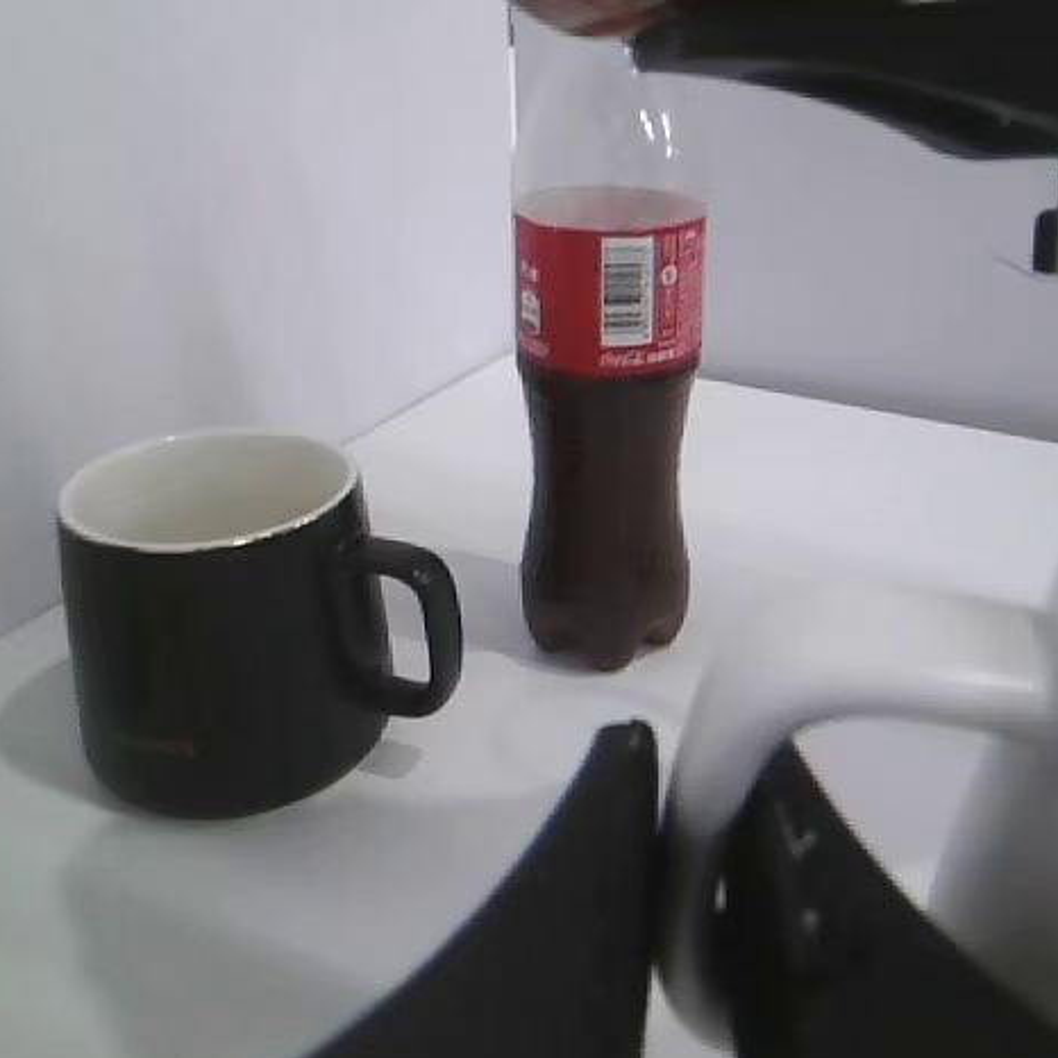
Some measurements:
**Question:** in the image, relative to the dark grey mug, is the cola bottle left or right?
**Answer:** Right

**Question:** In the robot's view, is the dark grey mug wider than 5 cm?
**Answer:** Yes

**Question:** quick one: in the image, would the dark grey mug go down or up to get to the cola bottle?
**Answer:** Up

